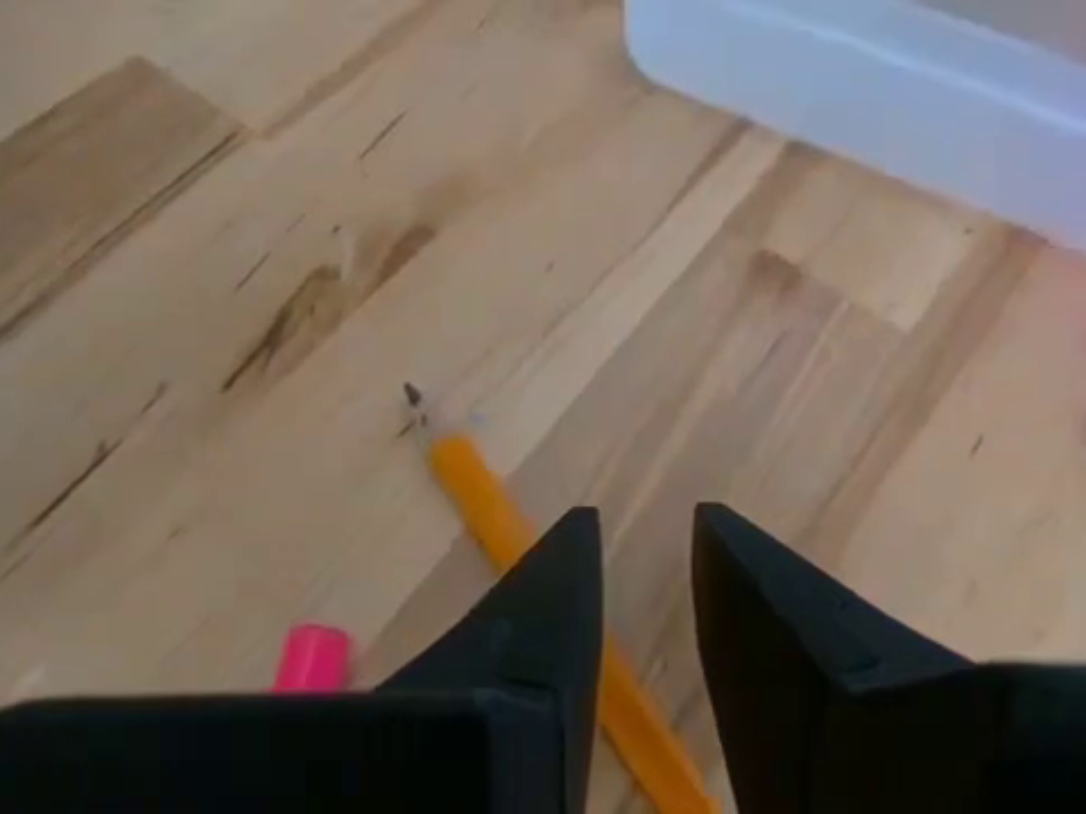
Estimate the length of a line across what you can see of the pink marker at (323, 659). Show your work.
True span ≈ 1.0 cm
Opposite edges: (281, 659), (351, 659)
Span in the image = 351 - 281 = 70 px
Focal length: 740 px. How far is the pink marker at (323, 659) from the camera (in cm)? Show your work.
Distance = focal length × true span / span in the image = 740 × 1.0 / 70 = 10.6 cm
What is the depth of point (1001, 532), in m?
0.127
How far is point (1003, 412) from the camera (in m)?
0.137
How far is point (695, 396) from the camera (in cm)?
13.4
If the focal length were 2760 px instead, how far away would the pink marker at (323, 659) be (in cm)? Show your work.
Distance = focal length × true span / span in the image = 2760 × 1.0 / 70 = 39.4 cm
